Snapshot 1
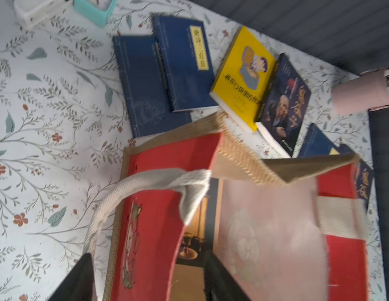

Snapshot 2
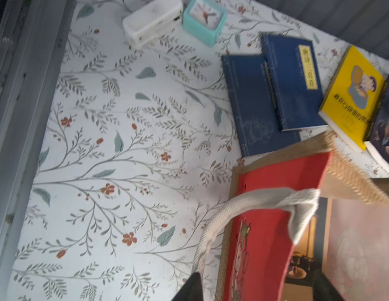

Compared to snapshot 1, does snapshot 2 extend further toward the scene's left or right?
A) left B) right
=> A
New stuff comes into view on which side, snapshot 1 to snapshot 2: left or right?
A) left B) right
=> A
